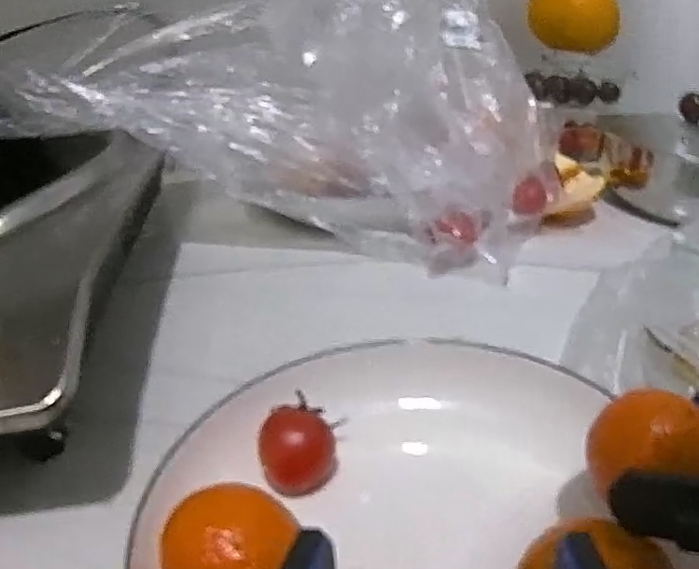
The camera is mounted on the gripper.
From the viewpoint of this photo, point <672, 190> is 15.9 inches away.
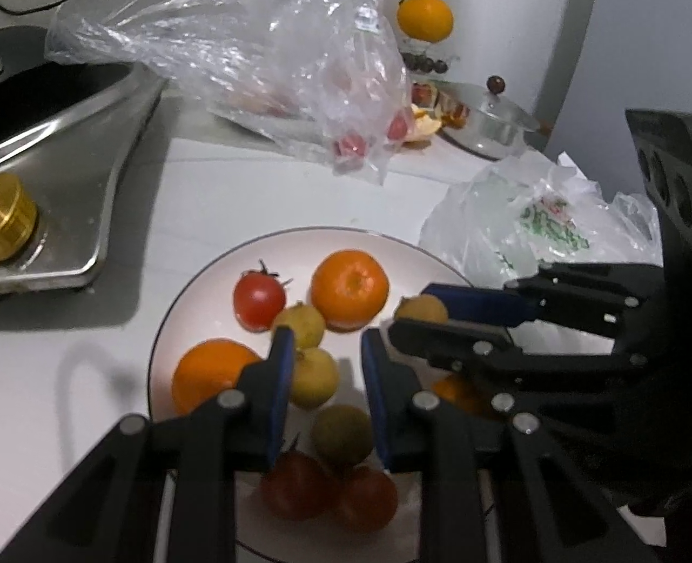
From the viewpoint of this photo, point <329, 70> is 10.2 inches away.
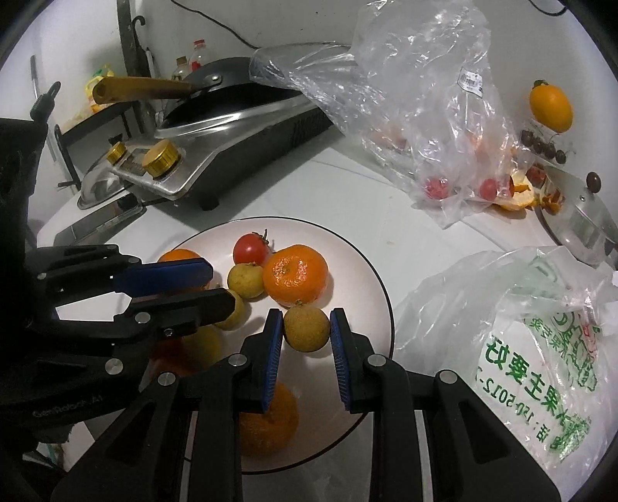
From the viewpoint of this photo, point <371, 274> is 5.6 inches away.
